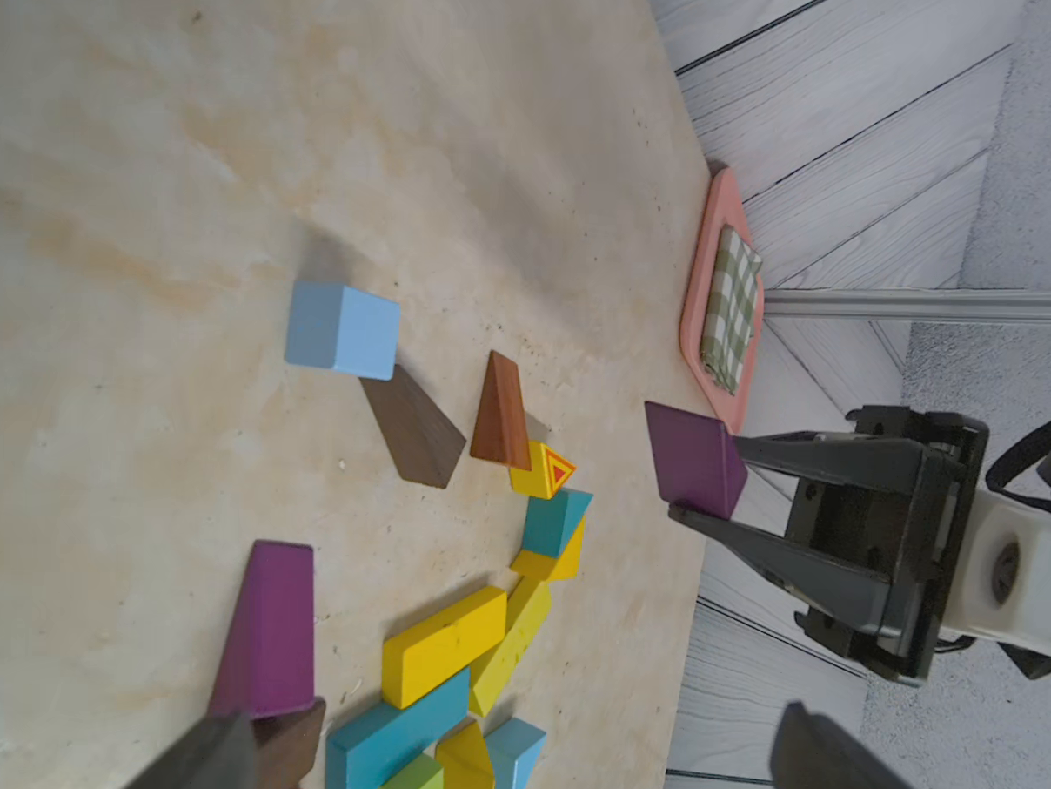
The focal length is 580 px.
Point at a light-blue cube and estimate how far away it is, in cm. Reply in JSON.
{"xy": [341, 332], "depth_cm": 21.6}
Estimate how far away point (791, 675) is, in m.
0.76
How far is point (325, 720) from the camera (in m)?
0.27
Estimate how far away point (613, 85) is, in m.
0.44
